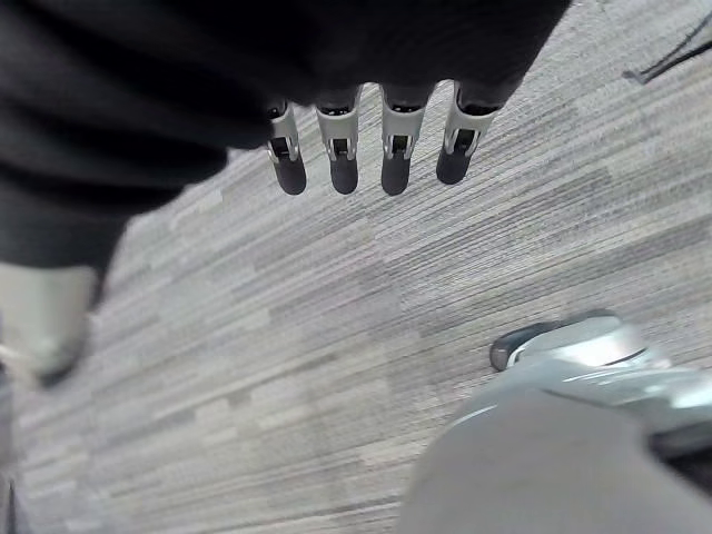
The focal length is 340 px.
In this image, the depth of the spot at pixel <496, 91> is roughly 6 cm.
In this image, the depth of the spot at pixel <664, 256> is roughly 48 cm.
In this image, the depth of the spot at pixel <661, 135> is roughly 50 cm.
